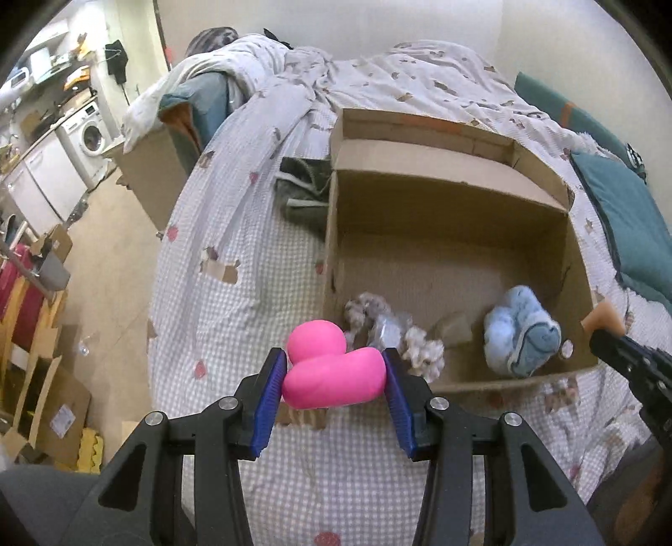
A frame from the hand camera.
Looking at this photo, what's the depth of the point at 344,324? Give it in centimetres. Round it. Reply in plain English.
I'd say 27 cm.

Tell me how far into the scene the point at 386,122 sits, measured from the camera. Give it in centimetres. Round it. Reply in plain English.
It's roughly 33 cm from the lens.

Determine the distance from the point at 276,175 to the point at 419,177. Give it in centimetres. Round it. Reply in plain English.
Around 25 cm, point to point.

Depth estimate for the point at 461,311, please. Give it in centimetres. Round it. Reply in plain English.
About 27 cm.

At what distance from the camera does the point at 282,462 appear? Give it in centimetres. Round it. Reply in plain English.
About 20 cm from the camera.

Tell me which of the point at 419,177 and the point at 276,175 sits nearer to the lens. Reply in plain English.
The point at 419,177 is nearer the lens.

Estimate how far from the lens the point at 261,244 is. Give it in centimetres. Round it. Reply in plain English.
It's about 34 cm away.

